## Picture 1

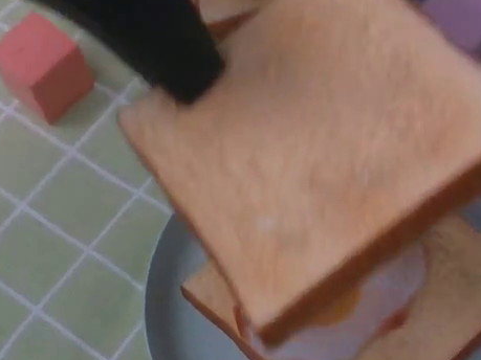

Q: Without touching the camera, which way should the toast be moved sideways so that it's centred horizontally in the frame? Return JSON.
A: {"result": "left"}
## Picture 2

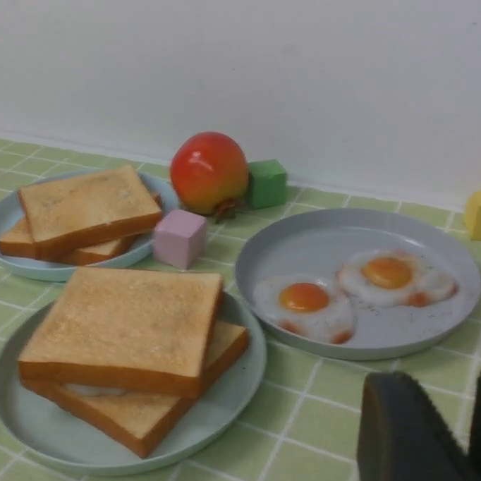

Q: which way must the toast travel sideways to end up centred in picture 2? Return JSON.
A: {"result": "right"}
